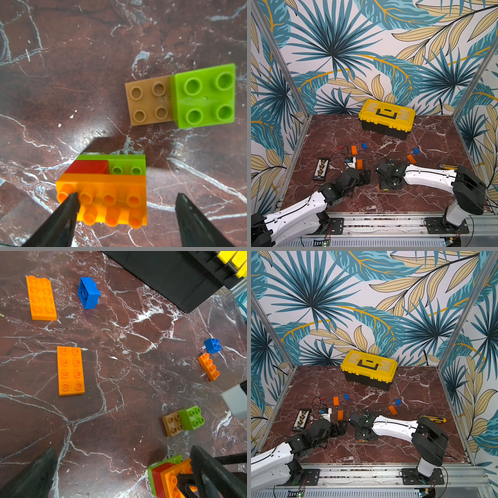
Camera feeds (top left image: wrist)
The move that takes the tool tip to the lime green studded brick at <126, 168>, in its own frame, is 1 mm left, 1 mm up and 27 mm forward.
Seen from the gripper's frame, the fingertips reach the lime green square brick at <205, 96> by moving 45 mm right, 64 mm up and 16 mm forward.
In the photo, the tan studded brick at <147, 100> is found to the right of the gripper.
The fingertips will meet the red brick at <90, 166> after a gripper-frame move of 29 mm left, 7 mm up and 22 mm forward.
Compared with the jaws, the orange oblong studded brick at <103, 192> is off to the left.
